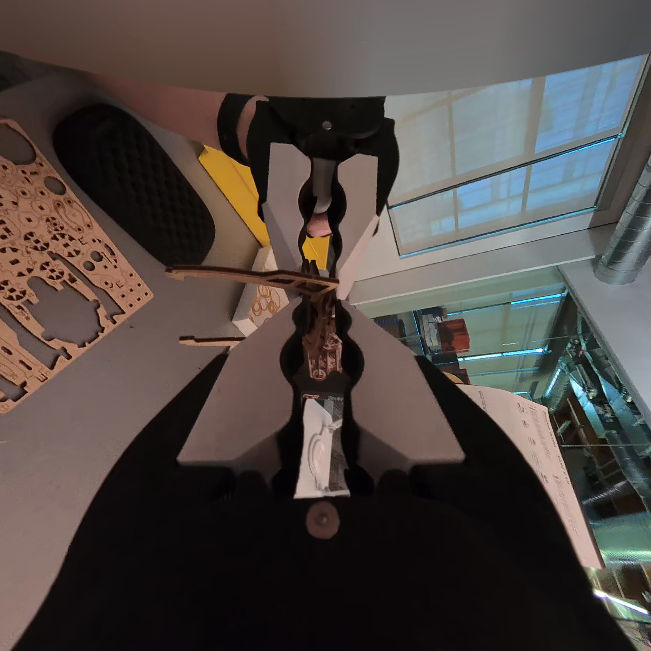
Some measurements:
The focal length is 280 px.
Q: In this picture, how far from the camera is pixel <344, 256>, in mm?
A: 156
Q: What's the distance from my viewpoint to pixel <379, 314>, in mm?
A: 3990
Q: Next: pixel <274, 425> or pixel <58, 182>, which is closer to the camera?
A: pixel <274, 425>
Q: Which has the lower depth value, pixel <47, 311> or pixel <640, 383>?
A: pixel <47, 311>
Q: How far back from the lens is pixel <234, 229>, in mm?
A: 501
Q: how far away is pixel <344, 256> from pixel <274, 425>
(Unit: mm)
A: 108
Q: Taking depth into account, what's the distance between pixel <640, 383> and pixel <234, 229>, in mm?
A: 3296
